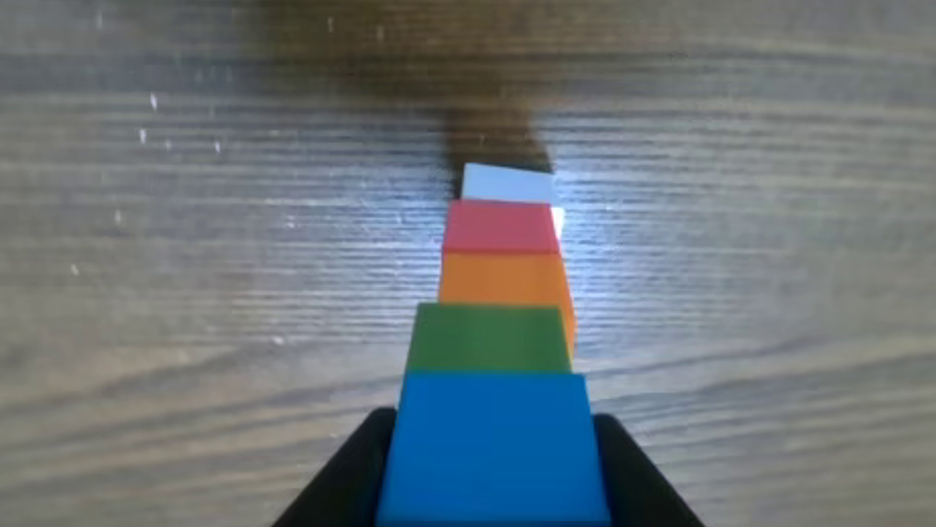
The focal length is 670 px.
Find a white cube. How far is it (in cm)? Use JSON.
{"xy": [507, 186], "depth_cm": 18.7}
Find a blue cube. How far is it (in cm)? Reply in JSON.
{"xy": [493, 460], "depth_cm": 8.3}
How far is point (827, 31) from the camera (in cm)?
17.7
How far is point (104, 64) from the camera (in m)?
0.178
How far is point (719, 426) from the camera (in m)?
0.230
